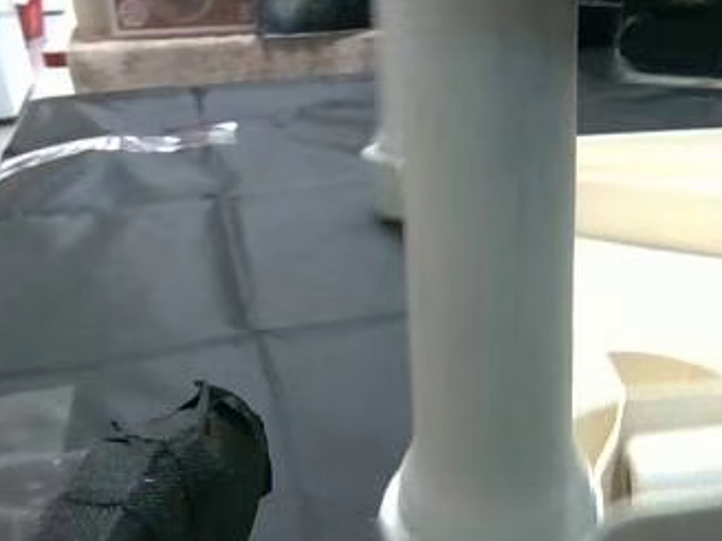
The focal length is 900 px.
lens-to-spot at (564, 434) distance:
19.3 centimeters
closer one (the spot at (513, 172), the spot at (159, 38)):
the spot at (513, 172)
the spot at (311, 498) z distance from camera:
27.7 centimeters
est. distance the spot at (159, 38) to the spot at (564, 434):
111.6 centimeters
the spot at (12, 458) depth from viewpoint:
31.4 centimeters
